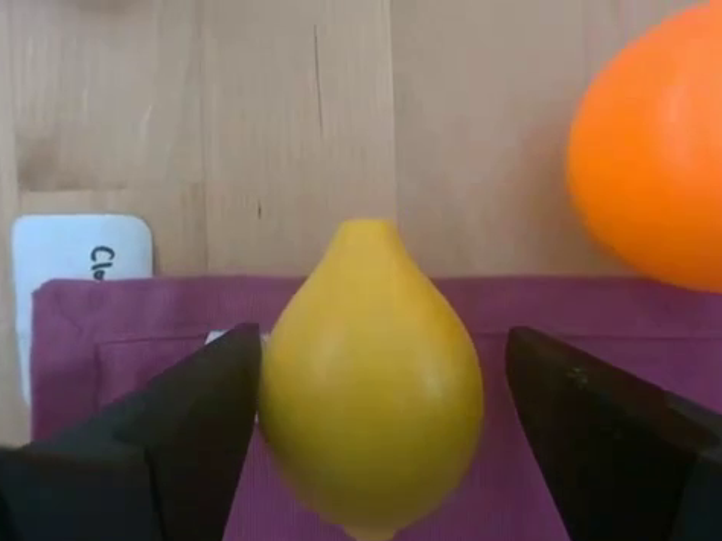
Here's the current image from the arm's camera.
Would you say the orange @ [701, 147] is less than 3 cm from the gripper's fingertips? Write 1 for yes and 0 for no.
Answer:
0
